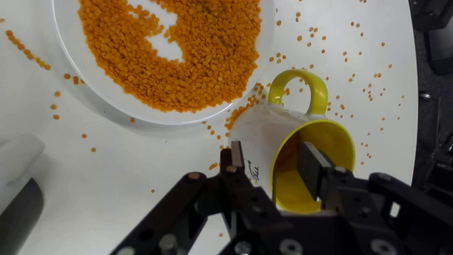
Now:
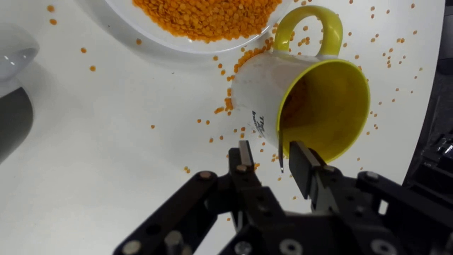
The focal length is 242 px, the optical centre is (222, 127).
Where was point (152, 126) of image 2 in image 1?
[152, 190]
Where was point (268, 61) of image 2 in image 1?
[251, 123]
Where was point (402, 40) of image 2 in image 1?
[379, 75]
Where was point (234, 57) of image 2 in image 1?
[221, 119]
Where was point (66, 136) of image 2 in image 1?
[73, 212]
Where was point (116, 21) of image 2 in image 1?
[111, 106]
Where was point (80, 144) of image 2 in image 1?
[87, 217]
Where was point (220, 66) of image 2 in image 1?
[209, 127]
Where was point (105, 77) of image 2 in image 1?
[105, 155]
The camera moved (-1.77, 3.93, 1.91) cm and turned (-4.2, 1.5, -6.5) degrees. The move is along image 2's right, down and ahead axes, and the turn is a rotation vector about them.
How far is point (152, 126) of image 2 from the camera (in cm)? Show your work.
Match in image 1: (152, 190)
Lens distortion: small
Without the rotation = (152, 190) rotated by (4.2, -1.5, 6.5) degrees = (141, 163)
Disparity in y = 163 - 126 = 37 px
Pixels from centre = 163 - 127 = 36 px
Depth = (focal length * move down - pixels from centre * move ahead) / disparity = (242 * 3.93 - 36 * 1.91) / 37 = (951.06 - 68.76) / 37 = 882.3 / 37 = 23.8 cm
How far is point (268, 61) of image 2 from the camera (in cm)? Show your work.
Match in image 1: (251, 123)
Lens distortion: small
Without the rotation = (251, 123) rotated by (4.2, -1.5, 6.5) degrees = (246, 108)
Disparity in y = 108 - 61 = 47 px
Pixels from centre = 108 - 127 = -19 px
Depth = (focal length * move down - pixels from centre * move ahead) / disparity = (242 * 3.93 - (-19) * 1.91) / 47 = (951.06 - (-36.29)) / 47 = 987.35 / 47 = 21.0 cm
